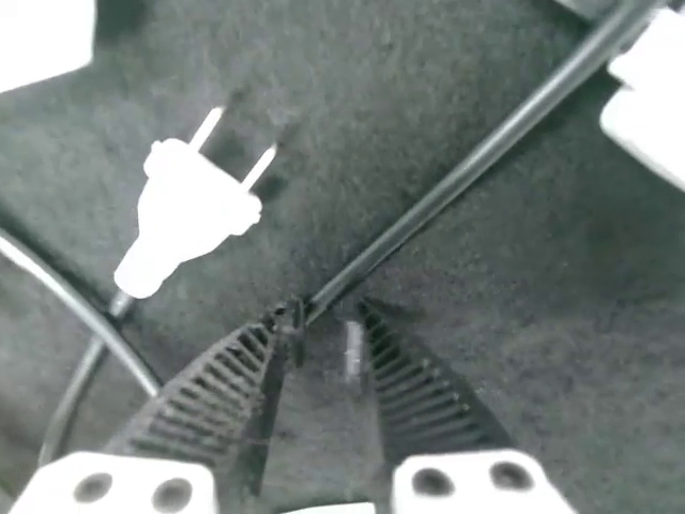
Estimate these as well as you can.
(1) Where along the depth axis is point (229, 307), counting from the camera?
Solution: 131 mm
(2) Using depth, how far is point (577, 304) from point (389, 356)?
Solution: 52 mm
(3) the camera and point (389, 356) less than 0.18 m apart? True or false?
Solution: true
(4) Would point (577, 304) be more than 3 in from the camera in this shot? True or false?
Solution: true
